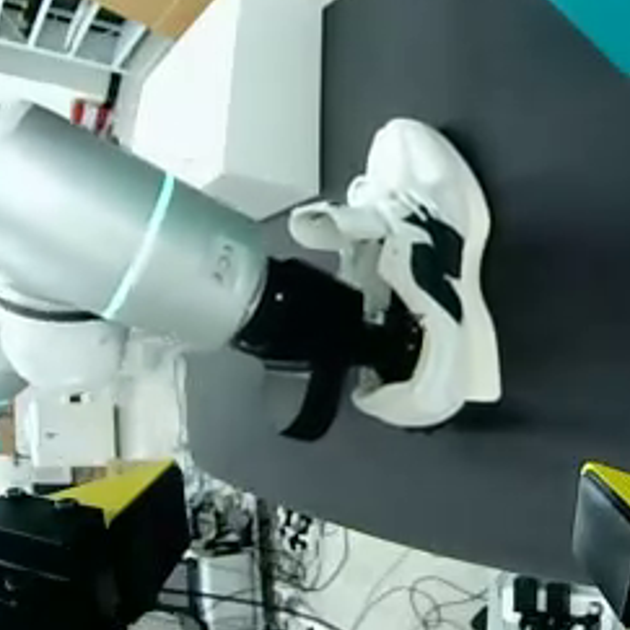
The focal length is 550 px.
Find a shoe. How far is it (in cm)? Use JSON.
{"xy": [418, 213], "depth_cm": 47.2}
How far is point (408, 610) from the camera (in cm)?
145.5
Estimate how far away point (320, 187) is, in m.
0.69
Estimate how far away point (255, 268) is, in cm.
32.3
